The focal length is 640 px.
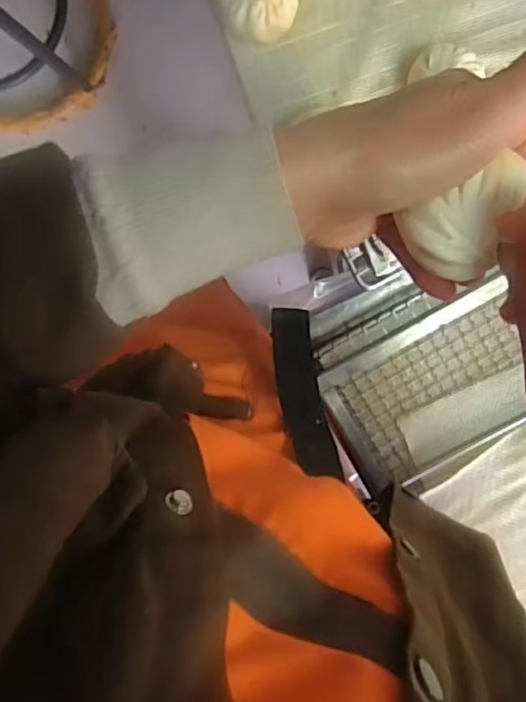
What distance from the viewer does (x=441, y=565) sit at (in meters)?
0.356

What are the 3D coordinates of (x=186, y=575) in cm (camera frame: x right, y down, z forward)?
(-2.4, 7.0, 20.7)

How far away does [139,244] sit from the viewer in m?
0.224

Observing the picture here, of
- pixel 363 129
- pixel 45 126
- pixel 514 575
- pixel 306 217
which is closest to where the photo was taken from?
pixel 363 129

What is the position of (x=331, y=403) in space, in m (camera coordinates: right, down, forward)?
(0.057, 0.042, 0.529)

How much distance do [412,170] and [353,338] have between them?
31.8 cm

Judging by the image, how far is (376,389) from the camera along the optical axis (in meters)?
0.533

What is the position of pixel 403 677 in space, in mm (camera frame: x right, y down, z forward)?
(48, 111, 226)

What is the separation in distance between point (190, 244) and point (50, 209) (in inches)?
1.97

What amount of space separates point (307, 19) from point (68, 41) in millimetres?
919

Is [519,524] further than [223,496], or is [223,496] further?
[519,524]

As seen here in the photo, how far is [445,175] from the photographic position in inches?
8.49

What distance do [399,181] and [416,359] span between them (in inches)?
13.05

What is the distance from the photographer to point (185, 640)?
0.190 metres

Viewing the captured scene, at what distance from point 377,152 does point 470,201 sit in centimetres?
4.3

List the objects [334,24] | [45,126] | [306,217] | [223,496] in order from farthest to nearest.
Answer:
[45,126]
[334,24]
[223,496]
[306,217]

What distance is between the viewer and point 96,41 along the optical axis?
1.165 metres

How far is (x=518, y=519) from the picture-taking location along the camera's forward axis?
54.3 centimetres

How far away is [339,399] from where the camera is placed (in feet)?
1.735

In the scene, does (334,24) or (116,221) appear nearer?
(116,221)

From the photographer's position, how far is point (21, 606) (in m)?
0.168

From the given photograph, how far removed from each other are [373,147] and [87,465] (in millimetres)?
140

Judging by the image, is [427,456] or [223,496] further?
[427,456]
